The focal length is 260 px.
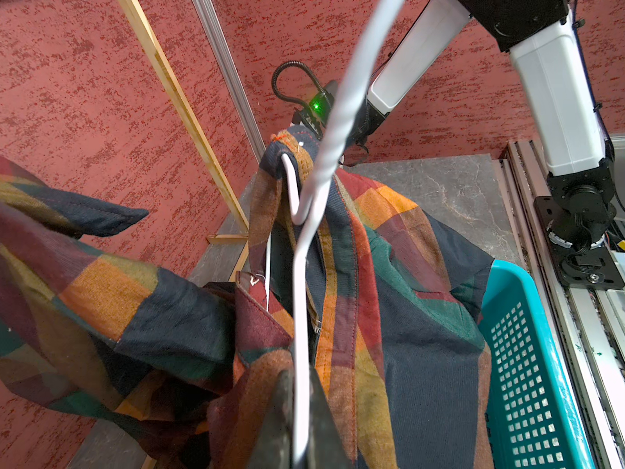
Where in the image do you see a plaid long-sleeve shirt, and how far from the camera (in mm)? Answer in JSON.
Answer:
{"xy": [412, 324], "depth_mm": 216}

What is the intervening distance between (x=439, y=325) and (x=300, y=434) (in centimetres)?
19.8

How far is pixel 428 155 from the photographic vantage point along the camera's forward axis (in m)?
0.788

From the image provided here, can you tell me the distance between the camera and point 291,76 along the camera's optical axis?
74.0 centimetres

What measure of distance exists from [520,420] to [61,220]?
46.6 cm

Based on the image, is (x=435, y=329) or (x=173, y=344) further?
(x=435, y=329)

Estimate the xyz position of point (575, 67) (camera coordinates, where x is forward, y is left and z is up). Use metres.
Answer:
(0.318, -0.300, 0.180)

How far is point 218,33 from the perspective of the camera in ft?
2.283

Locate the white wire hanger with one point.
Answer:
(302, 285)

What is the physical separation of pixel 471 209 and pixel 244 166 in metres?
0.663

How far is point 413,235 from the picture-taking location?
28.9 centimetres

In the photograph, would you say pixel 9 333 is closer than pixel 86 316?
No

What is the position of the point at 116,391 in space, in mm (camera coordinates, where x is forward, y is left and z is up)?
(207, 161, -120)

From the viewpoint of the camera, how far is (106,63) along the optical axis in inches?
18.18

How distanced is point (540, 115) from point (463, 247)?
21.2 cm

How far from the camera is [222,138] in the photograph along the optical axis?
2.525ft

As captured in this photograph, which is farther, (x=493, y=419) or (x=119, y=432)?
(x=119, y=432)

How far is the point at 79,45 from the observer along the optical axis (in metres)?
0.421

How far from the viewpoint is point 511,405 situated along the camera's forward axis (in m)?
0.329
